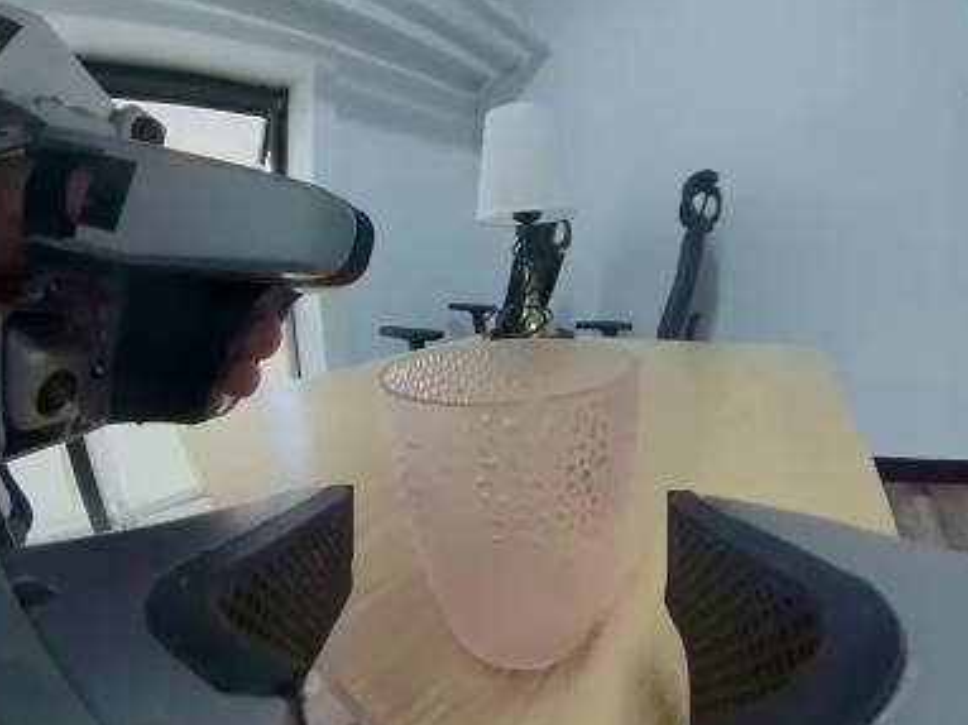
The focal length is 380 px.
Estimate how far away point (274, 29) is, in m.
1.143
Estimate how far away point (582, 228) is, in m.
1.693
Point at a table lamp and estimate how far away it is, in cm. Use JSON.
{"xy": [524, 190], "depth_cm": 51.5}
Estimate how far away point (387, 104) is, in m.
1.584
